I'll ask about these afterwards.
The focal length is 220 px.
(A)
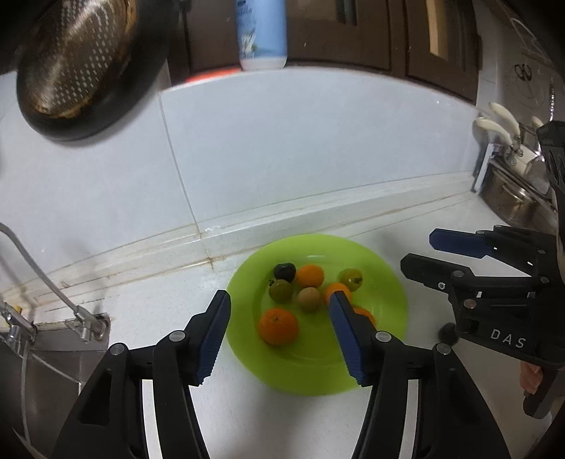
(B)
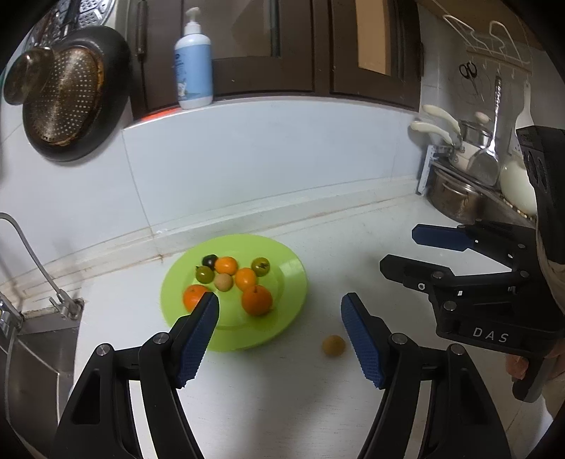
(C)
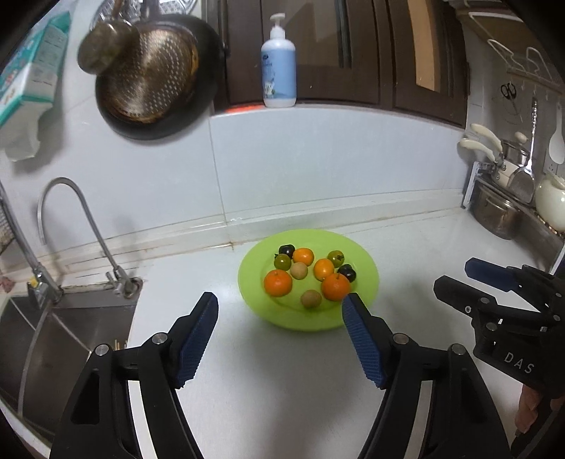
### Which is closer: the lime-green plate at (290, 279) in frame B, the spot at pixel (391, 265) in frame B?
the spot at pixel (391, 265) in frame B

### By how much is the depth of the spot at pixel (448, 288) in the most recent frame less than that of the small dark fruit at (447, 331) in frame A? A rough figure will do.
0.06 meters

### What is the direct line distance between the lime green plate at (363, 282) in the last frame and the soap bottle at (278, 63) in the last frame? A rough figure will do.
approx. 0.37 meters

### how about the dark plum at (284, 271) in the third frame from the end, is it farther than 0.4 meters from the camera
no

